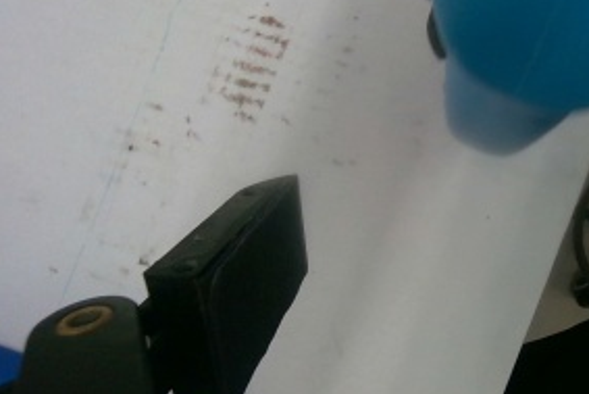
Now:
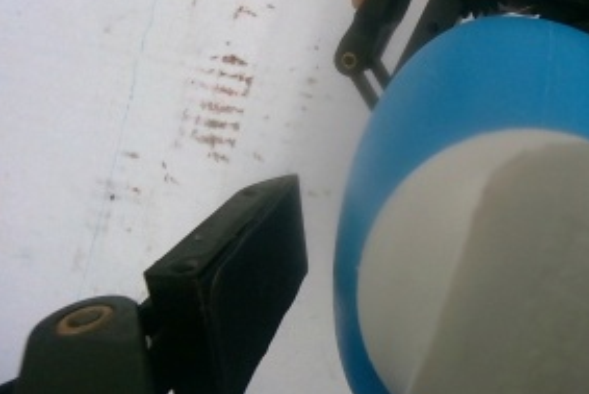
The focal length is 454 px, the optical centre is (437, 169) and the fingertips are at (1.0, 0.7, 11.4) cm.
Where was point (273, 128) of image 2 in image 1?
[304, 93]
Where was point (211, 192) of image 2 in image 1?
[233, 152]
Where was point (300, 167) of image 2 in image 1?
[326, 136]
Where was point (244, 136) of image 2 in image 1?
[274, 98]
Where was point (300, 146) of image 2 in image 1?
[329, 114]
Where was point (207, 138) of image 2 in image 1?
[235, 97]
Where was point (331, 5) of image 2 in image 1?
out of view
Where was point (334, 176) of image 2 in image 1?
[360, 147]
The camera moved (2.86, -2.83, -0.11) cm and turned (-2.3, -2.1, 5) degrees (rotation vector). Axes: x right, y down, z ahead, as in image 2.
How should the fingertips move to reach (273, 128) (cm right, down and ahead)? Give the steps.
In image 1: (304, 93)
Lens distortion: small
With the camera's turn undone = (304, 93) rotated by (2.3, 2.1, -5) degrees = (314, 86)
Parallax in y = 86 − 128 = -42 px
Pixels from centre = 86 − 169 = -83 px
Depth = (focal length × move down − pixels from centre × move ahead) / parallax = (454 × (-2.83) − (-83) × (-0.11)) / (-42) = (-1284.82 − 9.13) / (-42) = -1293.95 / (-42) = 30.8 cm
Right of the camera = (x − centre x) × depth / focal length = (273 − 437) × 30.8 / 454 = -11.1 cm
Down from the camera = (y − centre y) × depth / focal length = (128 − 169) × 30.8 / 454 = -2.8 cm
Offset = (right, down, depth) − fingertips = (-11.1, -2.8, 30.8) − (1.0, 0.7, 11.4) = (-12.1, -3.5, 19.4) cm
Would closing now pinch that exact spot? no
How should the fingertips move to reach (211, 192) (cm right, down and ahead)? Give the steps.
In image 1: (233, 152)
Lens distortion: small
With the camera's turn undone = (233, 152) rotated by (2.3, 2.1, -5) degrees = (251, 151)
Parallax in y = 151 − 192 = -41 px
Pixels from centre = 151 − 169 = -18 px
Depth = (focal length × move down − pixels from centre × move ahead) / parallax = (454 × (-2.83) − (-18) × (-0.11)) / (-41) = (-1284.82 − 1.98) / (-41) = -1286.8 / (-41) = 31.4 cm
Right of the camera ≈ -15.8 cm
Down from the camera ≈ 1.6 cm
Offset = (right, down, depth) − fingertips = (-15.8, 1.6, 31.4) − (1.0, 0.7, 11.4) = (-16.8, 0.9, 20.0) cm
Would closing now pinch that exact spot? no
